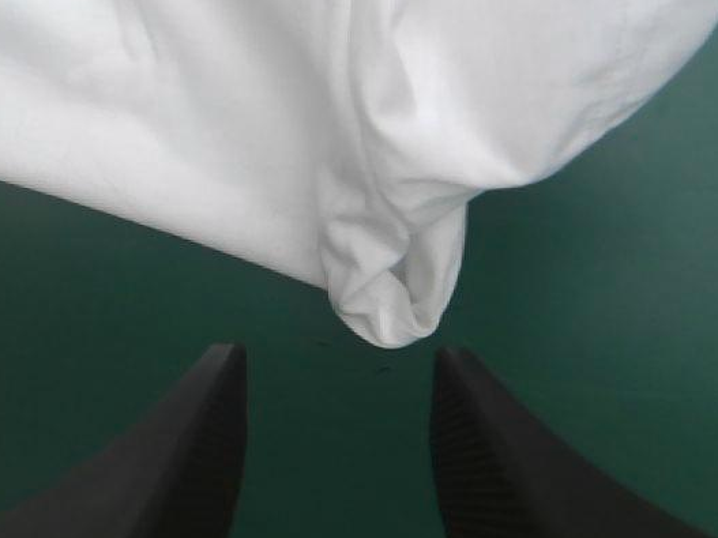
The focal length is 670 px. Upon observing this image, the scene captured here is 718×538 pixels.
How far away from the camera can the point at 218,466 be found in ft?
0.334

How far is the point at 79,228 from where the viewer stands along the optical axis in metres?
0.205

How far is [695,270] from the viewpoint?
180mm

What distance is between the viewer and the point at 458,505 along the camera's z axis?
10.6 centimetres

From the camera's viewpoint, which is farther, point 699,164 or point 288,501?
point 288,501

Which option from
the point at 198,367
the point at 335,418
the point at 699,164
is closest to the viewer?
the point at 198,367

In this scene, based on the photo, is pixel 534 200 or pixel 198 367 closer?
pixel 198 367

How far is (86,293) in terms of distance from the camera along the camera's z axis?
8.35 inches

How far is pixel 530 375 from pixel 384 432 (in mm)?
47

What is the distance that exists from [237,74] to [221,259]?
0.182ft

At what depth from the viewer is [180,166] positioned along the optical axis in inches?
7.46

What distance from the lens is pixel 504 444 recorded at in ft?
0.291

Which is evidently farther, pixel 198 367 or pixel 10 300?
pixel 10 300

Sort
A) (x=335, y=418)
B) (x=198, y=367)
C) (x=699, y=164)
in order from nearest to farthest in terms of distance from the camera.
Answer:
(x=198, y=367) < (x=699, y=164) < (x=335, y=418)

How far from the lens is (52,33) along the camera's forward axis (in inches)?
7.17

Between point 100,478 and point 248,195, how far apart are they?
0.120 m

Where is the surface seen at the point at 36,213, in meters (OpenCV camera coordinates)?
(-0.100, -0.017, 0.205)

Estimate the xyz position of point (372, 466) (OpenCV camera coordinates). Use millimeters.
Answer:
(4, 61, 216)

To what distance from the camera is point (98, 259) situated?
0.207 m

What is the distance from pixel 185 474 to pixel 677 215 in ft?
0.470

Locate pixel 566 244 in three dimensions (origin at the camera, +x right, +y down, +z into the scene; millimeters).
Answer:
(55, -7, 183)

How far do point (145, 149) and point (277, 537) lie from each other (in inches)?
5.26

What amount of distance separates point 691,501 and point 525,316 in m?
0.071
